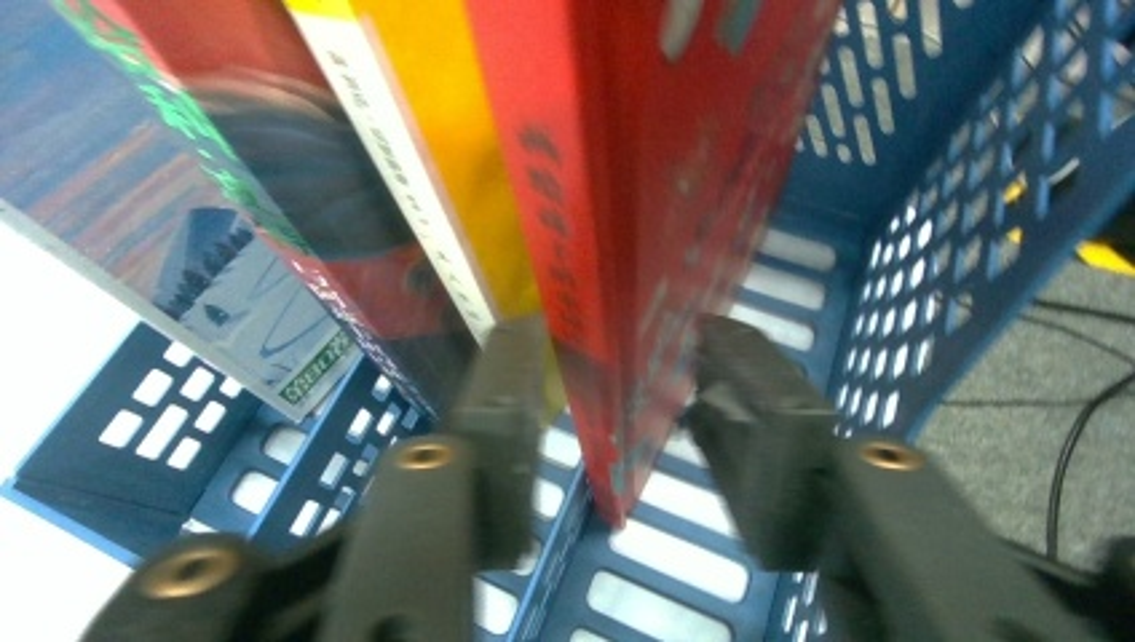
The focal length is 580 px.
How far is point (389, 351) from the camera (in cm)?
16.9
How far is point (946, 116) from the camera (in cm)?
22.5
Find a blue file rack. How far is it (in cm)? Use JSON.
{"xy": [962, 169], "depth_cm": 19.3}
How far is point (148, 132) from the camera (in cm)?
16.1
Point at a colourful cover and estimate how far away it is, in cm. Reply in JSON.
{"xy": [215, 57], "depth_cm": 8.6}
